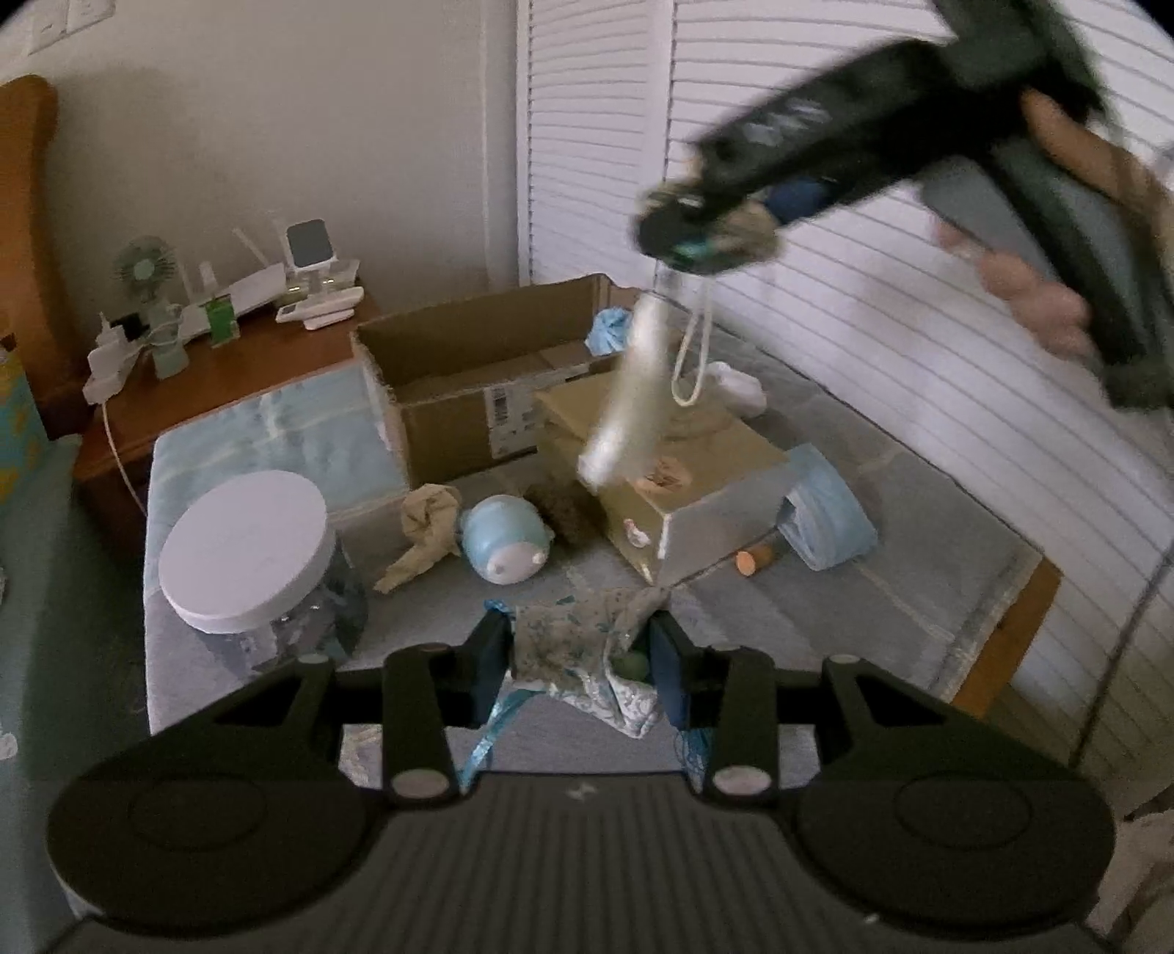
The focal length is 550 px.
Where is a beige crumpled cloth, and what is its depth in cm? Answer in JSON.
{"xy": [426, 536], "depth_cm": 29.8}
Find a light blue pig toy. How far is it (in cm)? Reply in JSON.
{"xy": [507, 540], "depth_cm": 27.5}
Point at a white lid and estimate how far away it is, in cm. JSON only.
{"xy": [246, 544], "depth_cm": 22.3}
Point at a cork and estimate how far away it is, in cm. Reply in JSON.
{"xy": [756, 562], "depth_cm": 29.9}
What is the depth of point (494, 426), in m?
0.35
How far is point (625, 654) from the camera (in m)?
0.13
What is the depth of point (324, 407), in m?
0.43
